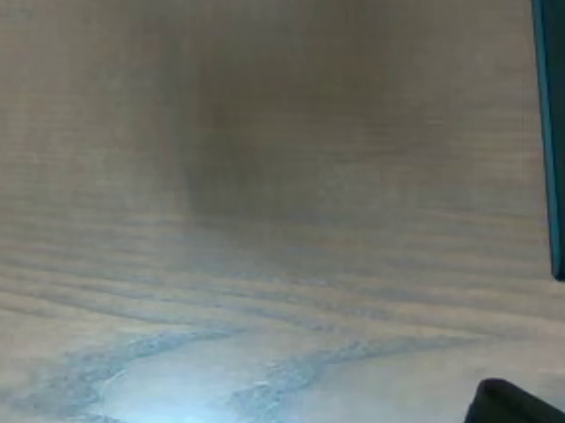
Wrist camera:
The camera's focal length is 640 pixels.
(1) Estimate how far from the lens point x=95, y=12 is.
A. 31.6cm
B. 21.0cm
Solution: A
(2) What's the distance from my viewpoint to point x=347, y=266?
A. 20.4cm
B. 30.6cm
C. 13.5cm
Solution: B
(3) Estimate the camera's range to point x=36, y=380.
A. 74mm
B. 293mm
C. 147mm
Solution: B
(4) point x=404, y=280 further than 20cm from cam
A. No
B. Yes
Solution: B
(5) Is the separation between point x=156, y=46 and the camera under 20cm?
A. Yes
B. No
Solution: B
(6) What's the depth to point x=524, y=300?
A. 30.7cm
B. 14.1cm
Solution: A
